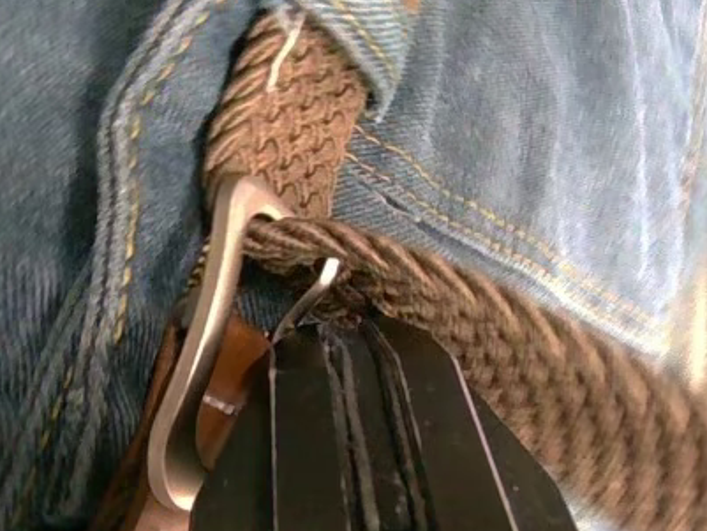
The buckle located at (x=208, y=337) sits 8.2cm from the camera.
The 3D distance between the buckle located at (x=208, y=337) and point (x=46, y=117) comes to 3.2cm.
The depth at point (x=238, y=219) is 9.0cm.
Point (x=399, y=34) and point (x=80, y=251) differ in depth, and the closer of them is point (x=80, y=251).
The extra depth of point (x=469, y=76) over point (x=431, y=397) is 7.0cm.
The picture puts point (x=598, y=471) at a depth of 8.6cm.
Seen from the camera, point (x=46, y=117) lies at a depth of 8.0cm.
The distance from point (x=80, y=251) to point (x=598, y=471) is 6.9cm.
